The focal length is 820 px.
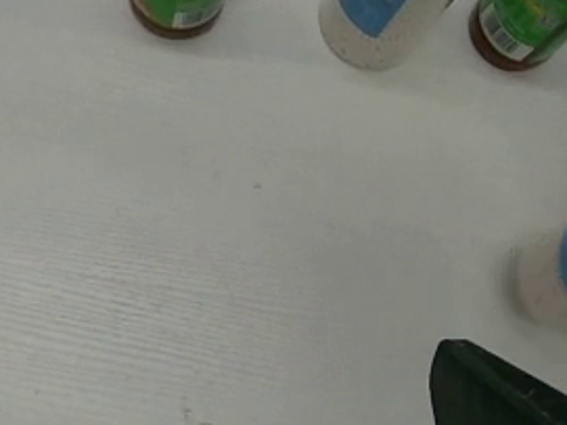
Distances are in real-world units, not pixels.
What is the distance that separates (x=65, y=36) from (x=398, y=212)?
0.662ft

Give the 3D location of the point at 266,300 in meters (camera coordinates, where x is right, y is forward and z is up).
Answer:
(-0.009, 0.421, -0.045)

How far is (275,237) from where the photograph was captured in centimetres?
43.0

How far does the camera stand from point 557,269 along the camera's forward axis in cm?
39.8

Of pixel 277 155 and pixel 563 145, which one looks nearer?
pixel 277 155

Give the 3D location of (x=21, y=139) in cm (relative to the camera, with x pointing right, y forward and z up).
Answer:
(-13.5, 41.6, 3.8)

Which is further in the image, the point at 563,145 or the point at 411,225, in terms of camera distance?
the point at 563,145

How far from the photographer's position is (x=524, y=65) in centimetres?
47.6

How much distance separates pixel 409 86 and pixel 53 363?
0.804 ft

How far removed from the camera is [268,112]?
0.448m

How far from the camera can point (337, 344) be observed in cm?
42.3

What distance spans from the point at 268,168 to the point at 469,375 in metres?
0.316

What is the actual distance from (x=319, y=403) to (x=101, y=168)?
164mm

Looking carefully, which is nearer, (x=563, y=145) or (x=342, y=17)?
(x=342, y=17)

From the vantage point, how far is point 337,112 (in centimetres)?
45.7

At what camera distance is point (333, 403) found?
1.359 feet

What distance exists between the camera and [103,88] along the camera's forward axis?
432mm

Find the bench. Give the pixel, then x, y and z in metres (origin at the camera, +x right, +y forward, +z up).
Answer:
(82, 266), at (-0.101, 0.406, -0.027)
